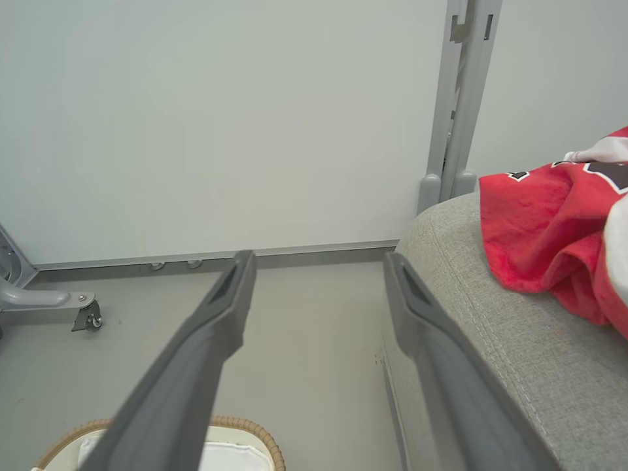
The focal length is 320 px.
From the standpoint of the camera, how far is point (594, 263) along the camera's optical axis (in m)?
0.185

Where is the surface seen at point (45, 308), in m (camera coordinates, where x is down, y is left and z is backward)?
(0.164, 0.609, -0.692)

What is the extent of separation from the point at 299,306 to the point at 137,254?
1.402 ft

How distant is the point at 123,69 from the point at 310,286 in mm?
566

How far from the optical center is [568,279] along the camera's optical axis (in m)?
0.223

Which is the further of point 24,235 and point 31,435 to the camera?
point 24,235

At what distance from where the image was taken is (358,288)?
76.2cm

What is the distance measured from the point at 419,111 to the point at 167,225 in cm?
58.3

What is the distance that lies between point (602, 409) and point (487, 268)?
0.428 feet

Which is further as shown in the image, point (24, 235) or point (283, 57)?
point (24, 235)

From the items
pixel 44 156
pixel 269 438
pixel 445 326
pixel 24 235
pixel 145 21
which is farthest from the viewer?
pixel 24 235

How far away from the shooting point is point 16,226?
0.744m

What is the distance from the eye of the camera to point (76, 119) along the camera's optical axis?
0.603 meters

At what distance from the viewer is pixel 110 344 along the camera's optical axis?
0.691 m

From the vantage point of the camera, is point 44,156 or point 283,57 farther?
point 44,156

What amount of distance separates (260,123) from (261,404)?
1.676 feet

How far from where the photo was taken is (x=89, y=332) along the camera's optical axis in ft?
2.370

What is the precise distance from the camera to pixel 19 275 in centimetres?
79.1

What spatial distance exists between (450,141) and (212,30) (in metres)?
0.460

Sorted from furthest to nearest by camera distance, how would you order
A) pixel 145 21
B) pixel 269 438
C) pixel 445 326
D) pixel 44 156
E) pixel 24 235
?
1. pixel 24 235
2. pixel 44 156
3. pixel 145 21
4. pixel 269 438
5. pixel 445 326

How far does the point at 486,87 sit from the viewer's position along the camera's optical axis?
22.73 inches

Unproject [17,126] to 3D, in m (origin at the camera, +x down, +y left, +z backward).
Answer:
(-0.213, 0.575, -0.607)

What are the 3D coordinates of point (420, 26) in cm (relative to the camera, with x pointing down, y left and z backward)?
(-32.9, -16.7, -52.5)
